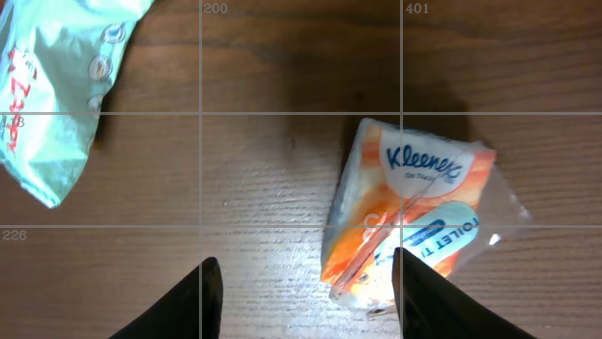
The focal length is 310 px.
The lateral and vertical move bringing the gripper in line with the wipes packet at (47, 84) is 97 mm to the left and 52 mm up.
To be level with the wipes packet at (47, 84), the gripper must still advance 47 mm.
